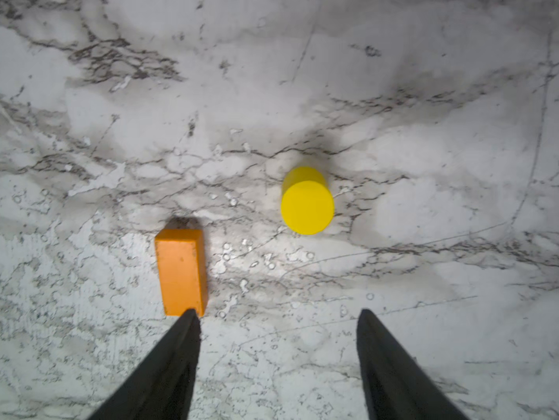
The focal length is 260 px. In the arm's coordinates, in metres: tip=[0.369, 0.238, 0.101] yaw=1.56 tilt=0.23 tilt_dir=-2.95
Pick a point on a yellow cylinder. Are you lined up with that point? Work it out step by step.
Yellow cylinder: pixel (307, 205)
Where the gripper would land: (283, 221)
Offset right in the image ≈ 0.014 m
Offset up in the image ≈ 0.023 m
Image right, in the arm's axes = (cos(yaw), sin(yaw)) = (cos(1.56), sin(1.56)) = (0.011, 1.000)
Image up, in the arm's axes = (-sin(yaw), cos(yaw)) = (-1.000, 0.011)
Move = offset right * image right + offset up * image up = 0.014 * (0.011, 1.000) + 0.023 * (-1.000, 0.011) = (-0.023, 0.014) m
Goal = tip + move = (0.369, 0.238) + (-0.023, 0.014) = (0.346, 0.252) m
Length of the move = sqrt((-0.023)^2 + 0.014^2) = 0.027 m
Lined up (within 0.02 m)? 0.027 >= 0.02, so no
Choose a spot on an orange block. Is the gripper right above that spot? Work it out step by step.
Orange block: pixel (179, 245)
Where the gripper would land: (283, 221)
Offset right in the image ≈ -0.067 m
Offset up in the image ≈ -0.011 m
Image right, in the arm's axes = (cos(yaw), sin(yaw)) = (cos(1.56), sin(1.56)) = (0.011, 1.000)
Image up, in the arm's axes = (-sin(yaw), cos(yaw)) = (-1.000, 0.011)
Move = offset right * image right + offset up * image up = -0.067 * (0.011, 1.000) + (-0.011) * (-1.000, 0.011) = (0.010, -0.067) m
Goal = tip + move = (0.369, 0.238) + (0.010, -0.067) = (0.379, 0.171) m
Length of the move = sqrt(0.010^2 + (-0.067)^2) = 0.068 m
Lined up (within 0.02 m)? 0.068 >= 0.02, so no
